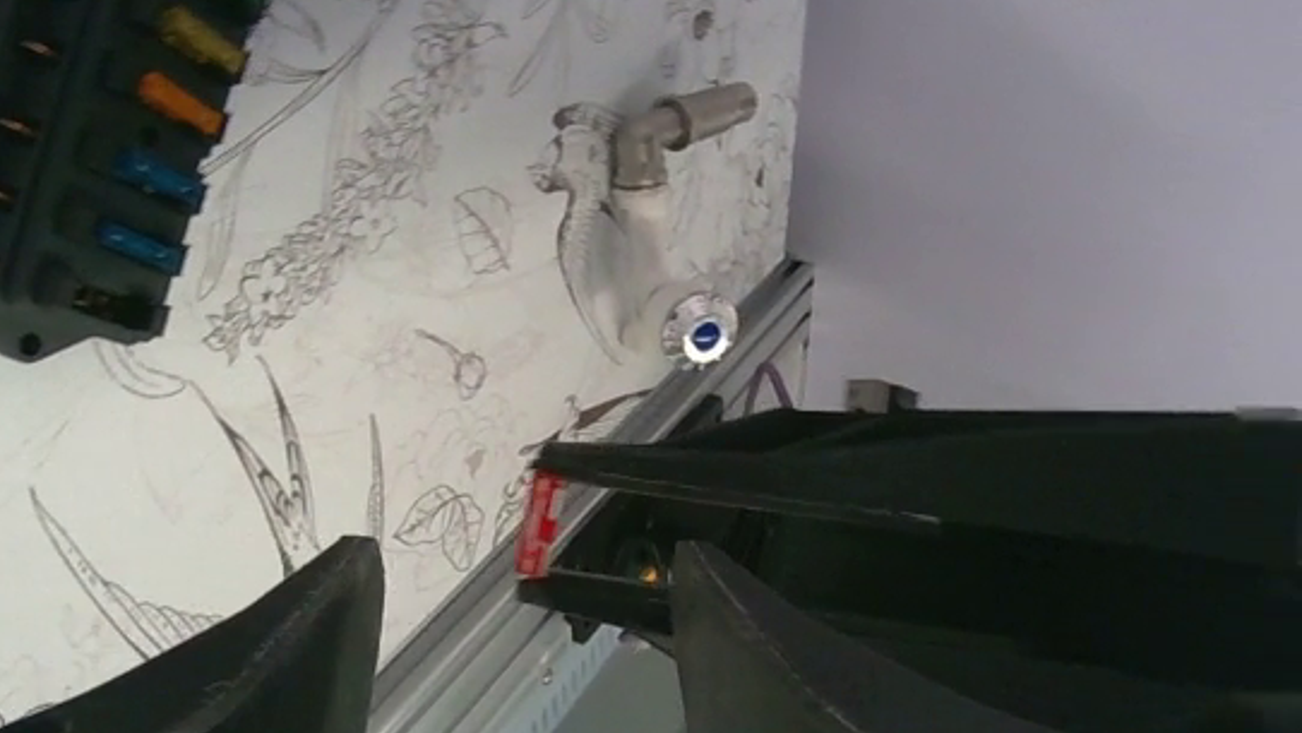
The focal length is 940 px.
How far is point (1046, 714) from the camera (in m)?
0.15
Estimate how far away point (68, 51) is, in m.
0.20
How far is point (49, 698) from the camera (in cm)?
25.8
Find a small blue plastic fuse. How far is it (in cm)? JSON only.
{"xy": [135, 164], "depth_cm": 19.9}
